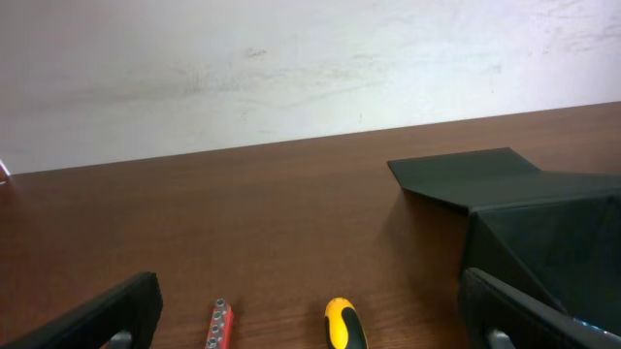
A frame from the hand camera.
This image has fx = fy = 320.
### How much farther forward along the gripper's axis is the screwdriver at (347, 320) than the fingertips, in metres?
Approx. 0.098 m

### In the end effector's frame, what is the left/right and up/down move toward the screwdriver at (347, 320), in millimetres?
Right: 29 mm; down: 135 mm

